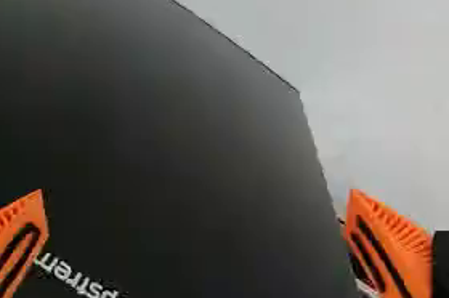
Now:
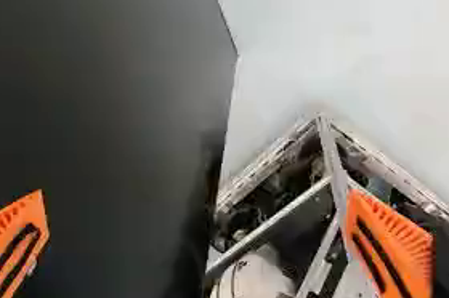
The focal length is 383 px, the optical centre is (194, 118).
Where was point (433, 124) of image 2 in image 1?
[427, 205]
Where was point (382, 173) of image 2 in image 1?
hidden
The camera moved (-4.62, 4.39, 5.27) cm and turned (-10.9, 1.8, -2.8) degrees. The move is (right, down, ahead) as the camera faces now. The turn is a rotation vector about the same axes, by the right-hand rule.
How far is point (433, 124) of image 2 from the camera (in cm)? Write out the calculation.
In image 1: (427, 205)
Lens distortion: small
Corrected for the turn = (427, 205) rotated by (10.9, -1.8, 2.8) degrees = (402, 140)
Disparity in x = 402 - 433 = -31 px
Pixels from centre = 402 - 194 = 208 px
Depth = (focal length × move right - pixels from centre × move ahead) / disparity = (383 × (-4.62) - 208 × 5.27) / (-31) = (-1769.46 - 1096.16) / (-31) = -2865.62 / (-31) = 92.4 cm
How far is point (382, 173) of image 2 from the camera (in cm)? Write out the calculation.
In image 1: hidden, so can't triangulate
Depth ≈ 92.3 cm
